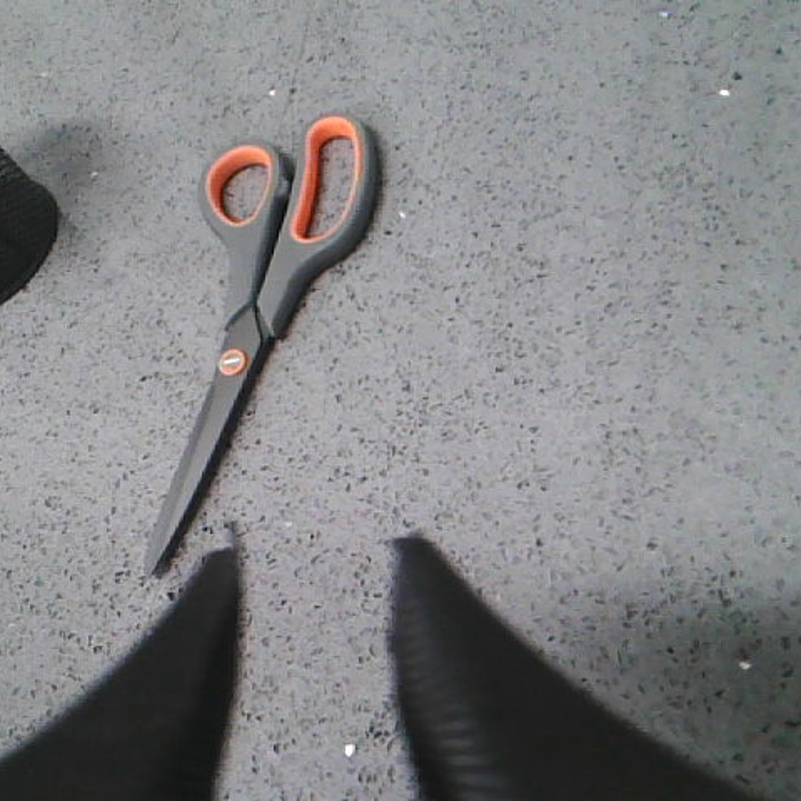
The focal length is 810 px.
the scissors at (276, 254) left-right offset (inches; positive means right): -0.6
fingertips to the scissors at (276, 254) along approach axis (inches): 8.5
